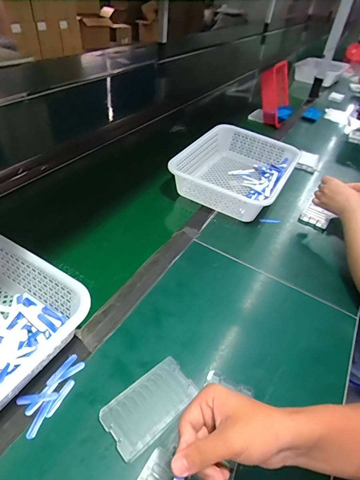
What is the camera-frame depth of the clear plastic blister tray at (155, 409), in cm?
40.6
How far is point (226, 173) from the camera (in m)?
0.765
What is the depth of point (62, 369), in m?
0.426
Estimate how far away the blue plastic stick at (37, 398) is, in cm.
39.6
